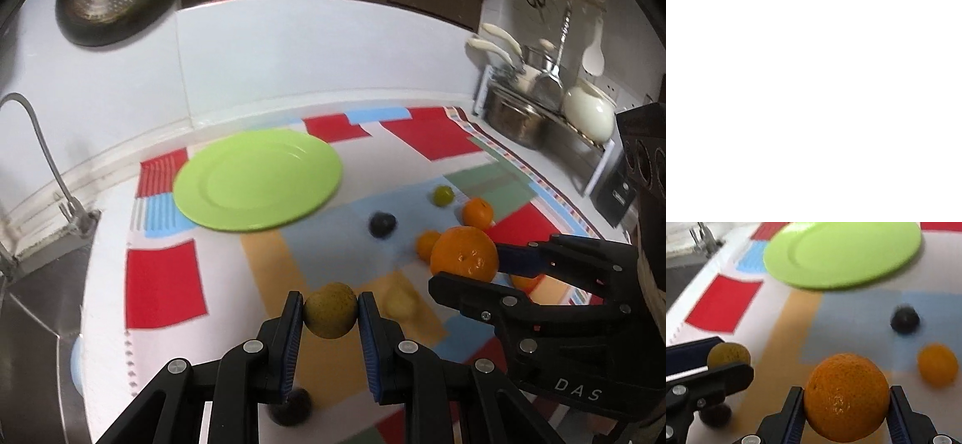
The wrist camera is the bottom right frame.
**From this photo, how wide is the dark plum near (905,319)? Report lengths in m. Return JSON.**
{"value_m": 0.026}

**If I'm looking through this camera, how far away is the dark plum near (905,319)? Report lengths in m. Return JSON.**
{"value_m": 0.218}

